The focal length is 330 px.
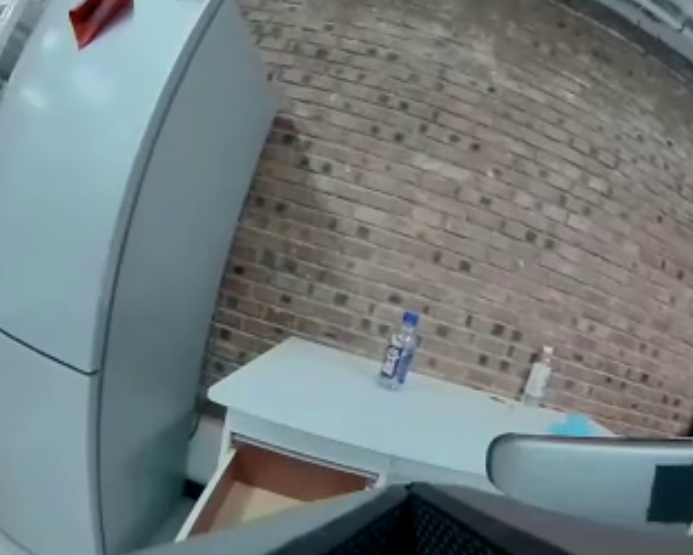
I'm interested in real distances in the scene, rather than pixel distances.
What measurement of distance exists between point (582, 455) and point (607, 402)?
141.4cm

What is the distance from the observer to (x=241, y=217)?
115.4 centimetres

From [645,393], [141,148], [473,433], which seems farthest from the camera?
[645,393]

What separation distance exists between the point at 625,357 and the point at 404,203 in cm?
106.8

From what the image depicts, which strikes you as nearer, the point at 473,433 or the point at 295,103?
the point at 473,433

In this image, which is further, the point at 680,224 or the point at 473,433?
the point at 680,224

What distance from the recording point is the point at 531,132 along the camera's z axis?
1077 mm

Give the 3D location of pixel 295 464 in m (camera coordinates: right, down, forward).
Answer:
(-0.111, 0.366, 0.603)

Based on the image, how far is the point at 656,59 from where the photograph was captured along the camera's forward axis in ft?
3.351

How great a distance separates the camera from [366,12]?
112.4 centimetres

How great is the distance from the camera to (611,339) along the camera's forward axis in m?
1.039

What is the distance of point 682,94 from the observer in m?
1.013

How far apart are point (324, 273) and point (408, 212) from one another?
346mm

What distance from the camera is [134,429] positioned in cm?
74.6

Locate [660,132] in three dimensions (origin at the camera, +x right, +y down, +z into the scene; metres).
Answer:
(1.300, -0.683, 1.027)

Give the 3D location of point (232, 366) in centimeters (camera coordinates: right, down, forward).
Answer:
(-40.6, 30.5, 114.5)

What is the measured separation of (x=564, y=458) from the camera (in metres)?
0.088

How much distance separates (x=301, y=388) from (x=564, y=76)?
56.79 inches

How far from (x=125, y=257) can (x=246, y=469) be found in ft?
1.592

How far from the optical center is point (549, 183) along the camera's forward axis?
107.1 centimetres

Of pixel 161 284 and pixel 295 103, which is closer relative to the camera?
pixel 161 284

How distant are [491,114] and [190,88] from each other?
0.959 m

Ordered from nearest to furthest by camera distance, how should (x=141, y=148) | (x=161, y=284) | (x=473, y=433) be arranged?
(x=141, y=148)
(x=473, y=433)
(x=161, y=284)
